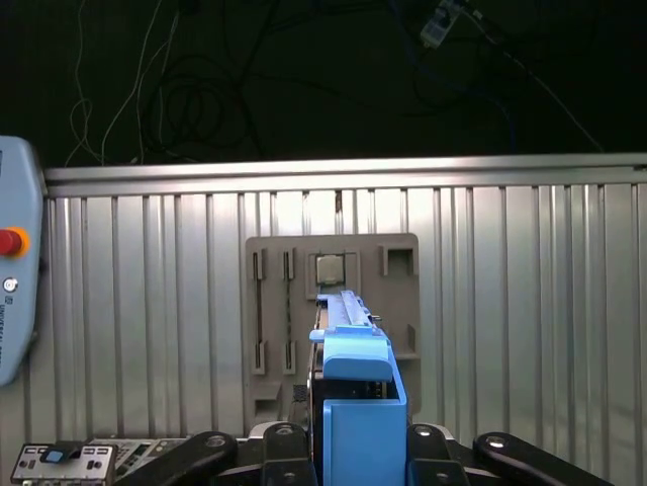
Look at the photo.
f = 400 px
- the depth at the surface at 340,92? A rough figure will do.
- 1325 millimetres
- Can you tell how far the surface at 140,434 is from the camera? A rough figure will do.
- 497 millimetres
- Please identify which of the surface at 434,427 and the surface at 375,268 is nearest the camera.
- the surface at 434,427
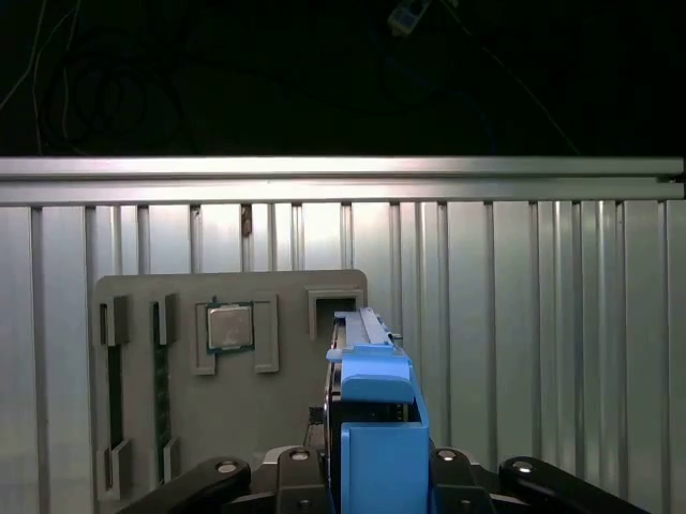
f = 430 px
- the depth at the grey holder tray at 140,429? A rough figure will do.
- 320 millimetres
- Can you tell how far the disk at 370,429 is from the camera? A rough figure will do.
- 107 millimetres
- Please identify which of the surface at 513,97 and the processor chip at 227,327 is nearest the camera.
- the processor chip at 227,327
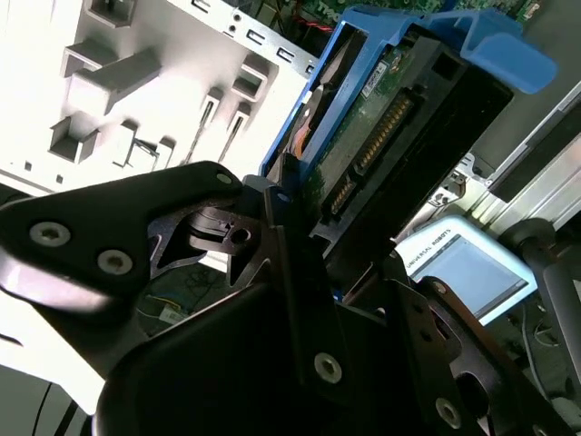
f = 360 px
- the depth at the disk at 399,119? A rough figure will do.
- 99 millimetres
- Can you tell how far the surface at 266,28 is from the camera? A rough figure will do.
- 227 millimetres
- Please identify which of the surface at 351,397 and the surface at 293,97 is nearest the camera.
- the surface at 351,397
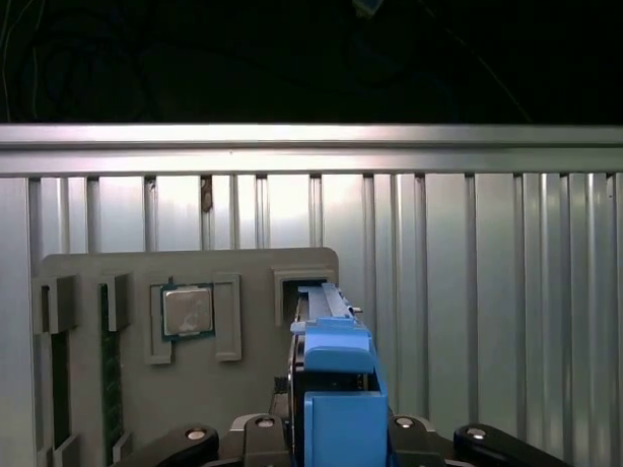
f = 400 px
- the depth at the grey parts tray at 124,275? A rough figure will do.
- 269 millimetres
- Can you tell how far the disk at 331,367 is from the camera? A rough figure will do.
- 115 millimetres
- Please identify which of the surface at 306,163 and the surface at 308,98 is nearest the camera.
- the surface at 306,163
